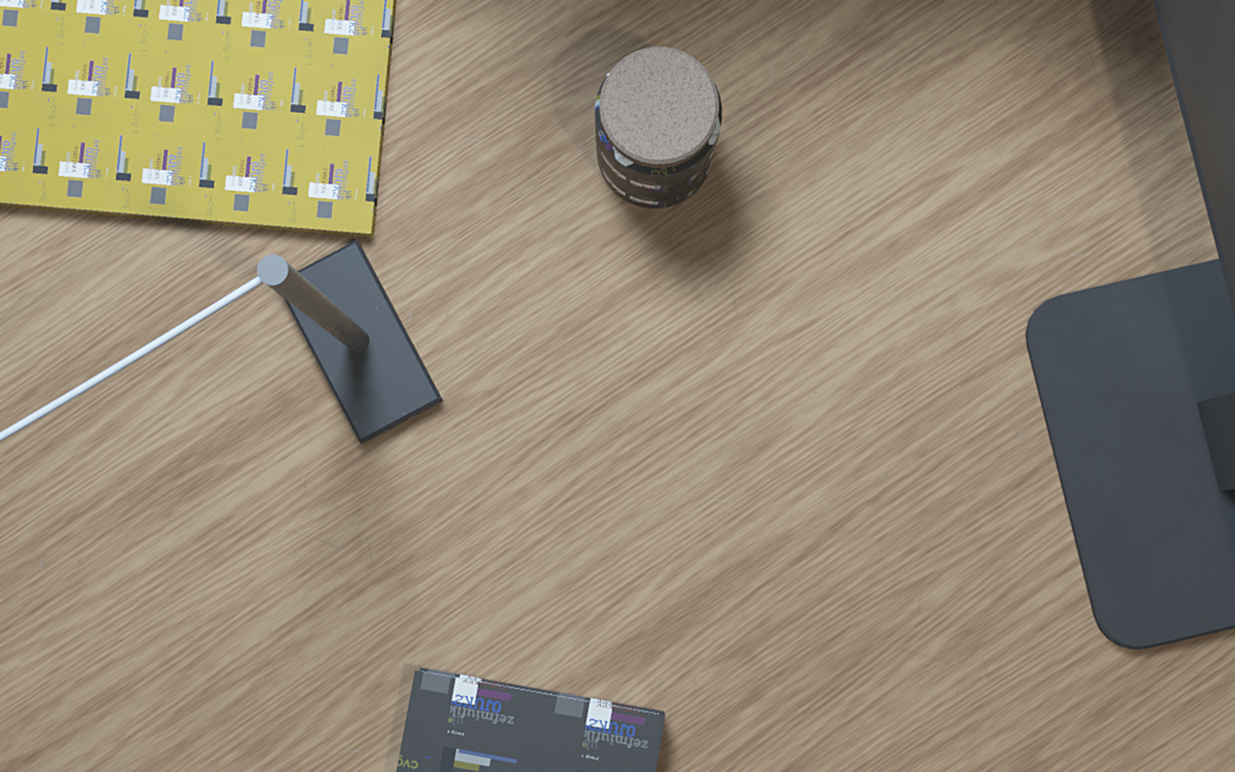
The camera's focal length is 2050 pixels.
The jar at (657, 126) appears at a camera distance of 1.13 m.
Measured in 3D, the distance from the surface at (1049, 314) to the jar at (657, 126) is 0.29 m.
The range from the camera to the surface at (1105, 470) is 1.24 m.
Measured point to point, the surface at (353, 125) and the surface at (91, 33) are 0.17 m apart.
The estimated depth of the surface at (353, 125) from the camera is 1.25 m.
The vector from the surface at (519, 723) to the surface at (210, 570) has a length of 0.21 m.
